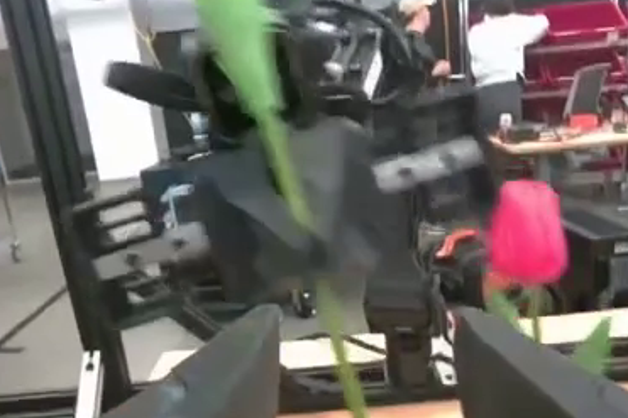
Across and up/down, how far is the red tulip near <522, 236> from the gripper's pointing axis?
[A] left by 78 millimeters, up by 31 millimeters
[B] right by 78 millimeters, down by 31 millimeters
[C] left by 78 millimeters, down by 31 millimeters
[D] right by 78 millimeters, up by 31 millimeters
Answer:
B
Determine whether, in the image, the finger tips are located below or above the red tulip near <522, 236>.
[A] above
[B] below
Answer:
B
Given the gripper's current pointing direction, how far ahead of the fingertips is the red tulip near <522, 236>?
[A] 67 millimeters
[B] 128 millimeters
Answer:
B
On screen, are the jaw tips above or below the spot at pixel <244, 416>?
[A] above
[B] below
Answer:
A
